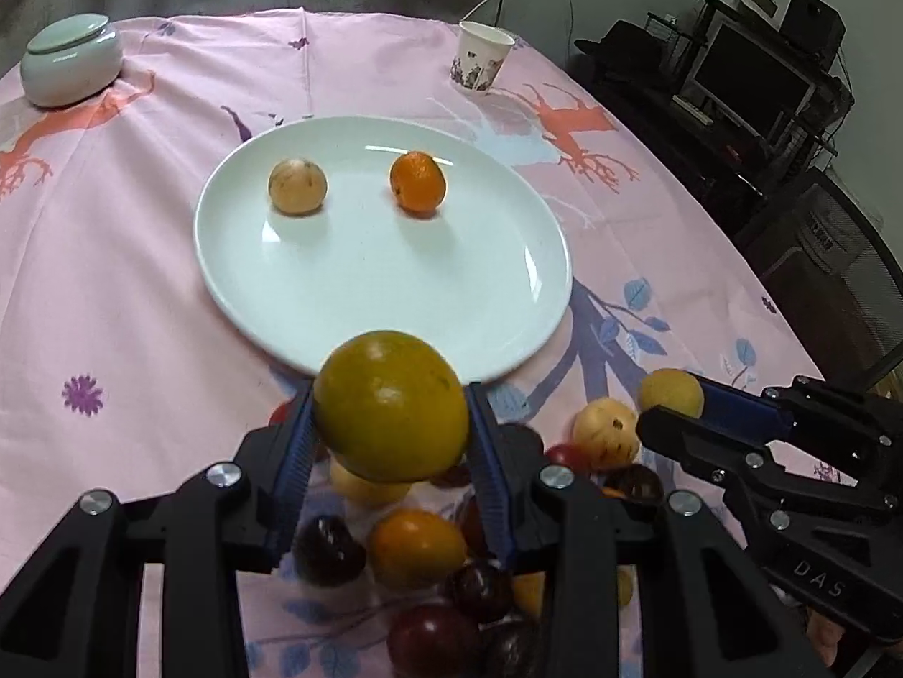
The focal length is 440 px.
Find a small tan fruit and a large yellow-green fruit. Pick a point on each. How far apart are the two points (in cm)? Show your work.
Small tan fruit: pixel (297, 187), depth ~ 29.3 cm
Large yellow-green fruit: pixel (391, 406), depth ~ 9.5 cm
Difference in the image plane ~ 11.0 cm
Depth difference = 29.3 - 9.5 = 19.8 cm
Straight-line distance = sqrt(difference in the image plane**2 + depth difference**2) = sqrt(11.0**2 + 19.8**2) = 22.7 cm
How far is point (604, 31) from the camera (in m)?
1.213
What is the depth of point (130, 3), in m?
0.836
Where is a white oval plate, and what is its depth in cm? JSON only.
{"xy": [382, 284], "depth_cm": 28.6}
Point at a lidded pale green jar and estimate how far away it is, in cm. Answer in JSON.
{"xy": [71, 59], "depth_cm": 35.1}
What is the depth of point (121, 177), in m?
0.316
